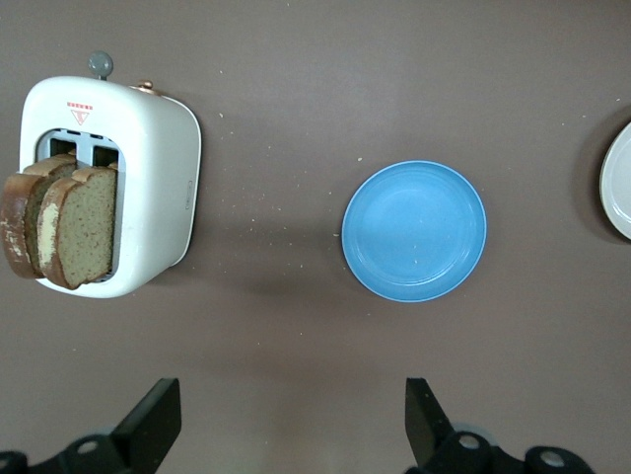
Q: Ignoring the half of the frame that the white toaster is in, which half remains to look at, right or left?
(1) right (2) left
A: 1
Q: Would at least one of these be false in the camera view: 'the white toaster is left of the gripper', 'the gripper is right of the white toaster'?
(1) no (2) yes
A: 1
